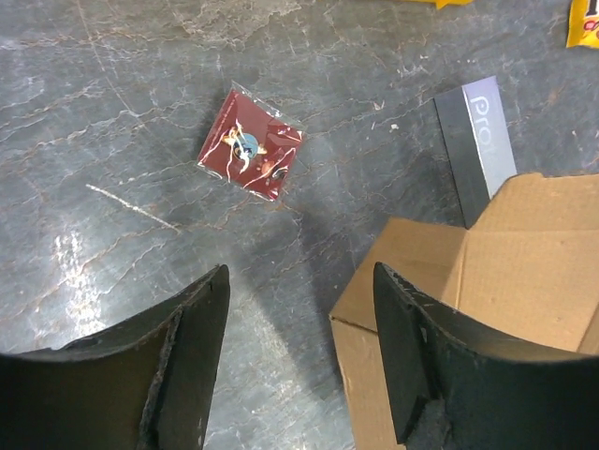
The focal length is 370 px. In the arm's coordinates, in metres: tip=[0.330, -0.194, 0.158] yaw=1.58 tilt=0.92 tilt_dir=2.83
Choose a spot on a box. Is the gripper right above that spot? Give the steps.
Box: at (471, 110)
Going straight down, the gripper lands at: (229, 249)
Gap right in the image: about 0.208 m
Gap up in the image: about 0.120 m
Image right, in the arm's axes = (cos(yaw), sin(yaw)) = (cos(1.58), sin(1.58)) = (-0.009, 1.000)
Image up, in the arm's axes = (-sin(yaw), cos(yaw)) = (-1.000, -0.009)
Move = gap right * image right + gap up * image up = 0.208 * (-0.009, 1.000) + 0.120 * (-1.000, -0.009) = (-0.122, 0.207) m
Goal = tip + move = (0.330, -0.194) + (-0.122, 0.207) = (0.208, 0.013) m
Distance to move = sqrt((-0.122)^2 + 0.207^2) = 0.240 m
Lined up (within 0.02 m)? 0.240 >= 0.02, so no
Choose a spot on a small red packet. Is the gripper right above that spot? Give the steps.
Small red packet: at (253, 142)
Going straight down, the gripper lands at: (229, 249)
Gap right in the image: about 0.017 m
Gap up in the image: about 0.082 m
Image right, in the arm's axes = (cos(yaw), sin(yaw)) = (cos(1.58), sin(1.58)) = (-0.009, 1.000)
Image up, in the arm's axes = (-sin(yaw), cos(yaw)) = (-1.000, -0.009)
Move = gap right * image right + gap up * image up = 0.017 * (-0.009, 1.000) + 0.082 * (-1.000, -0.009) = (-0.082, 0.016) m
Goal = tip + move = (0.330, -0.194) + (-0.082, 0.016) = (0.248, -0.178) m
Distance to move = sqrt((-0.082)^2 + 0.016^2) = 0.084 m
Lined up (within 0.02 m)? 0.084 >= 0.02, so no
